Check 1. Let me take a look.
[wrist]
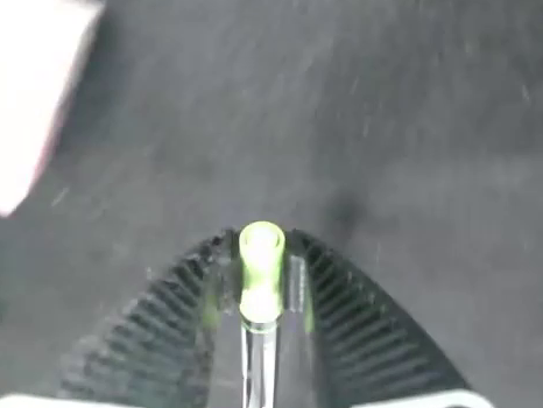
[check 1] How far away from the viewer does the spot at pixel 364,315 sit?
10.1 centimeters
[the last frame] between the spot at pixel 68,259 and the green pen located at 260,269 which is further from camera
the spot at pixel 68,259
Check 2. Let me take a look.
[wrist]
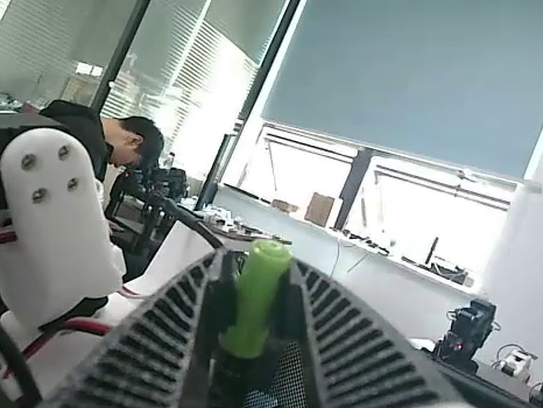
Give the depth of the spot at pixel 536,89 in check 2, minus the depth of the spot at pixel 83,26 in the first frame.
179.7 centimeters
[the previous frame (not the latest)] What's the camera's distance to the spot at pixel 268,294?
12.6 centimeters
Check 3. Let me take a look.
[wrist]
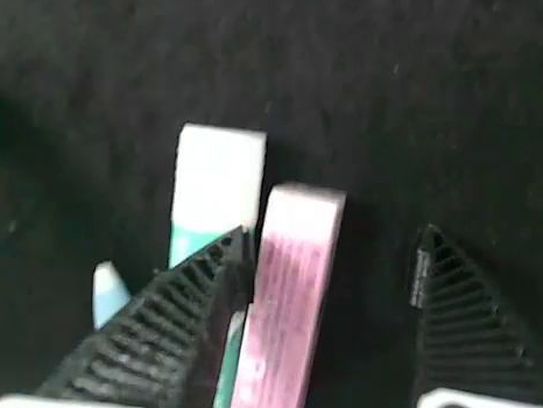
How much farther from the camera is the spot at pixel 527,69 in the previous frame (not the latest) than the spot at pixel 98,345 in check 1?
185.2 centimeters
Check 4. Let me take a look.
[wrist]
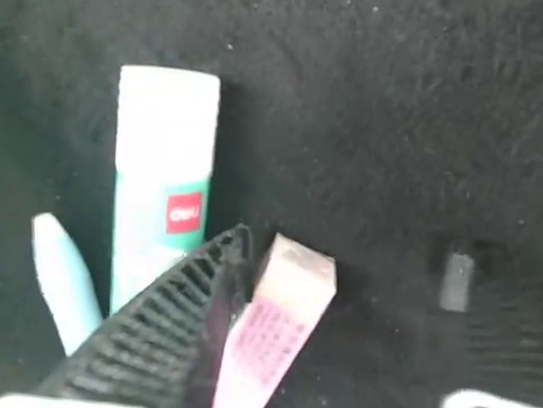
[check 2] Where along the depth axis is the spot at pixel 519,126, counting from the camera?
192.1 centimeters
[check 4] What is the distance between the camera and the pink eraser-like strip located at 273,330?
12.1 centimeters
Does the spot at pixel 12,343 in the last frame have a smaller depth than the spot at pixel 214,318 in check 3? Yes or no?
no
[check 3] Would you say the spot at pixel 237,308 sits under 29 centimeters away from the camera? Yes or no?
yes
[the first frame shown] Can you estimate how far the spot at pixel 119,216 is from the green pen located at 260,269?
5.7 centimeters
